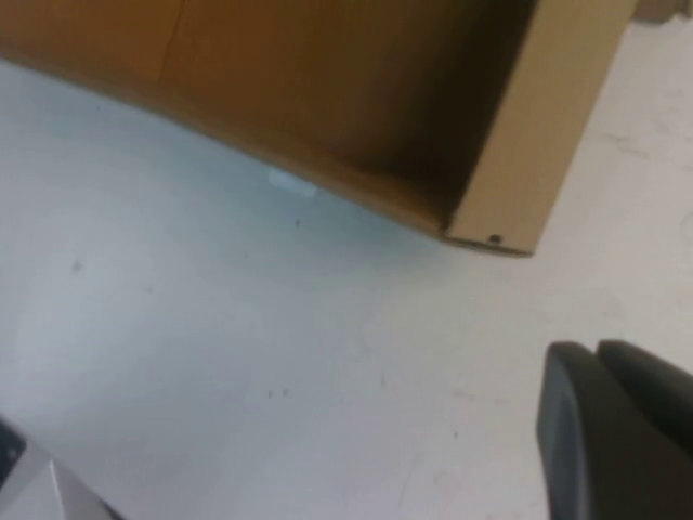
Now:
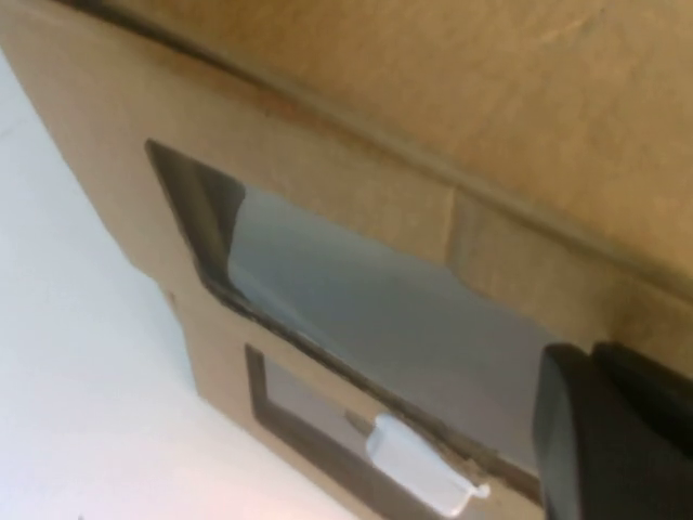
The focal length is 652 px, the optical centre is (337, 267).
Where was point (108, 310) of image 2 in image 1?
out of view
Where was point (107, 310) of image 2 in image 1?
out of view
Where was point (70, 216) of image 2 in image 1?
out of view
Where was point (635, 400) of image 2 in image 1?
on the gripper
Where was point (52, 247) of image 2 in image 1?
out of view
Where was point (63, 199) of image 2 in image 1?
out of view
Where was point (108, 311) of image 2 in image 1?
out of view
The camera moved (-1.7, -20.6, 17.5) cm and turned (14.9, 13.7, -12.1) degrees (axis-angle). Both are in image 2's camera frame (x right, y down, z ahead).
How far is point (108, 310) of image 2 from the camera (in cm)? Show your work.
Match in image 1: out of view, so can't triangulate
Depth by eye ~ 46.4 cm
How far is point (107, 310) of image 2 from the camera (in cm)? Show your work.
Match in image 1: out of view, so can't triangulate
Depth by eye ~ 46.4 cm
